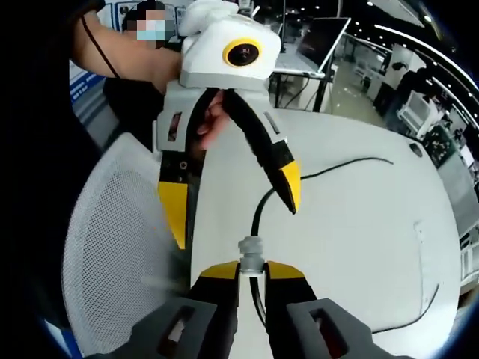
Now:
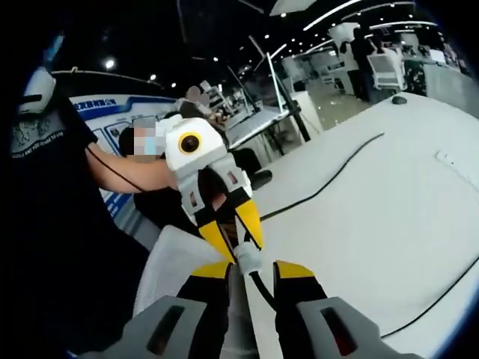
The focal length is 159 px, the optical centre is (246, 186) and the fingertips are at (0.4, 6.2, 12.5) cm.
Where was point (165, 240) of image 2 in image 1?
[118, 149]
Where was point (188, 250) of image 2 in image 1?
[138, 172]
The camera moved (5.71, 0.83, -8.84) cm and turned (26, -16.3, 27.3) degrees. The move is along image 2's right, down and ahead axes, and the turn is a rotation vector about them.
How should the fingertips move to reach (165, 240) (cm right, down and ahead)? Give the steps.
Same point in image 1: (118, 149)
Lens distortion: too large to triangulate
Depth by eye ≈ 30.6 cm
Right of the camera ≈ -18.3 cm
Down from the camera ≈ 12.1 cm
From the fingertips = (right, down, depth) − fingertips = (-18.3, 12.1, 30.6) − (0.4, 6.2, 12.5) = (-18.7, 5.9, 18.1) cm
Between the fingers? no
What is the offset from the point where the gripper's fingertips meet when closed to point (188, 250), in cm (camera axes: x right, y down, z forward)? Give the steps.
Same point in image 1: (138, 172)
Lens distortion: too large to triangulate
Depth by eye ≈ 33.1 cm
Right of the camera ≈ -13.7 cm
Down from the camera ≈ 15.1 cm
From the fingertips = (right, down, depth) − fingertips = (-13.7, 15.1, 33.1) − (0.4, 6.2, 12.5) = (-14.1, 8.9, 20.6) cm
Between the fingers? no
